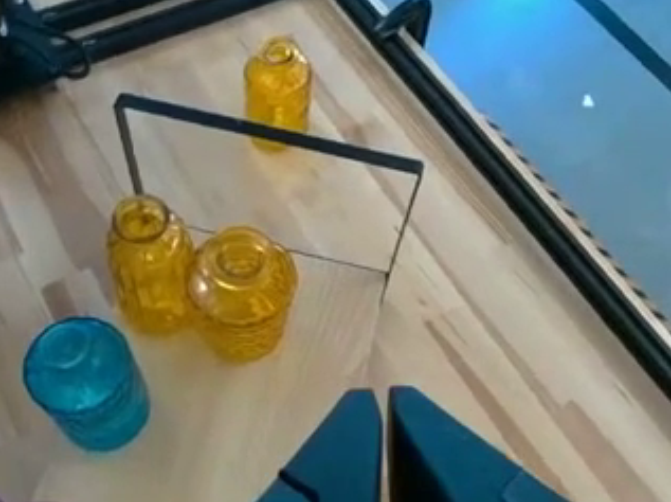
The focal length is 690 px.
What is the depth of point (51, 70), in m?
0.65
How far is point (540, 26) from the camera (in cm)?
203.3
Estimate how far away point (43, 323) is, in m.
0.56
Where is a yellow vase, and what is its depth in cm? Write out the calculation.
Location: (244, 276)
Edges: (189, 280), (289, 308)
Span in pixels = sqrt((289 - 189)^2 + (308 - 280)^2) = 104 px
Physical span ≈ 6.7 cm
Distance = focal length * physical span / span in pixels = 690 * 6.7 / 104 = 44.5 cm
